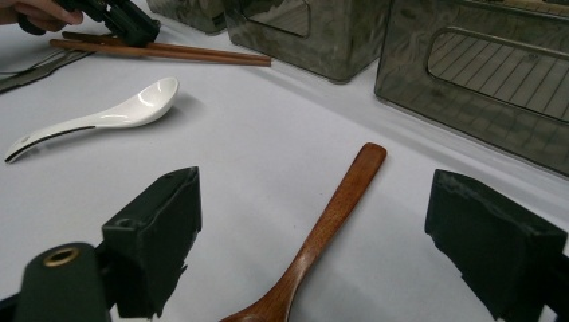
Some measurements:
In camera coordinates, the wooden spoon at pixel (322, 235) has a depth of 143 mm.
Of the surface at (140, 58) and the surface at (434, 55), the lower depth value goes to the surface at (434, 55).
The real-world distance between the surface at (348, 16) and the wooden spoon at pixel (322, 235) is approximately 151 mm.
